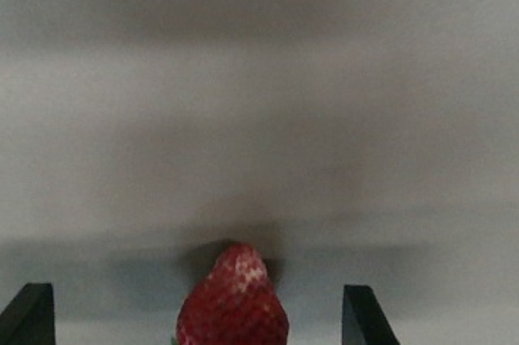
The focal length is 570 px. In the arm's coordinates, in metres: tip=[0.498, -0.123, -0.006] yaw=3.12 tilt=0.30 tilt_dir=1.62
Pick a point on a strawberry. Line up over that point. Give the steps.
Strawberry: at (231, 339)
Spot straight below the gripper: (198, 304)
Error right in the image ≈ 0.010 m
Error up in the image ≈ 0.011 m, after correcting for the viewing angle (in raw pixels, the point is below the landing spot)
Image right, in the arm's axes = (cos(yaw), sin(yaw)) = (cos(3.12), sin(3.12)) = (-1.000, 0.022)
Image up, in the arm's axes = (-sin(yaw), cos(yaw)) = (-0.022, -1.000)
Move = error right × image right + error up × image up = 0.010 × (-1.000, 0.022) + 0.011 × (-0.022, -1.000) = (-0.010, -0.011) m
Goal = tip + move = (0.498, -0.123) + (-0.010, -0.011) = (0.488, -0.134) m
Distance to move = √((-0.010)² + (-0.011)²) = 0.015 m
Lined up before moving (within 0.02 m)? 0.015 < 0.02, so yes
